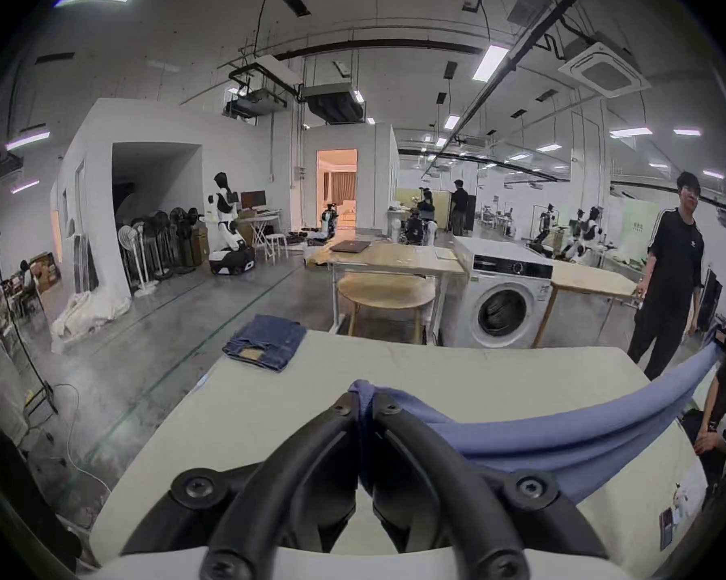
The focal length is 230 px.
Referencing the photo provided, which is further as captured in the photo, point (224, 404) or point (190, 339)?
point (190, 339)

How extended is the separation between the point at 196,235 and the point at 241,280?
1.758 m

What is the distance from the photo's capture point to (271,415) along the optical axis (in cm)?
53.5

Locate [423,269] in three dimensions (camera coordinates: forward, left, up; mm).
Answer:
(1311, -351, 122)

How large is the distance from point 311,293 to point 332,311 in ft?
1.705

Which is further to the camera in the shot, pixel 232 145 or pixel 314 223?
pixel 314 223

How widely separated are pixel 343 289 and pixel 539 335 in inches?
59.45

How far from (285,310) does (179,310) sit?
1.389m

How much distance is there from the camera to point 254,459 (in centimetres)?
40.4

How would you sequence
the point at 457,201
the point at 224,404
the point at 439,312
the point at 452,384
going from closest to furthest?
the point at 224,404 < the point at 452,384 < the point at 439,312 < the point at 457,201

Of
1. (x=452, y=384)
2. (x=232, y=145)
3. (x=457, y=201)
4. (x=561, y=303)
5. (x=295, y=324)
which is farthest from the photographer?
(x=457, y=201)

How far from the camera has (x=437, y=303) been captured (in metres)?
1.653

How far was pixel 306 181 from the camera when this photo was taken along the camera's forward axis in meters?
5.793

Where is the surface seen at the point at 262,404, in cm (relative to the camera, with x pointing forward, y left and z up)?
(56.5, 28.4, -32.7)

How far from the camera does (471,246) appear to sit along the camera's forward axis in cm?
139.0

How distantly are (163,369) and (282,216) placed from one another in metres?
4.885

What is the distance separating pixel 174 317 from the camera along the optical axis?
80.24 inches

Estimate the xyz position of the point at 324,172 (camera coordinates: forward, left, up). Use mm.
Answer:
(6014, 1083, 3375)

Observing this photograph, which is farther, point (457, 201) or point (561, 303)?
point (457, 201)

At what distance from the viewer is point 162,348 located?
5.178 feet

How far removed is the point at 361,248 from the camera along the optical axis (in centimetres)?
160.3

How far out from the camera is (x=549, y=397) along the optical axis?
56.4cm

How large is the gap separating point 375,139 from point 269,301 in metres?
5.031
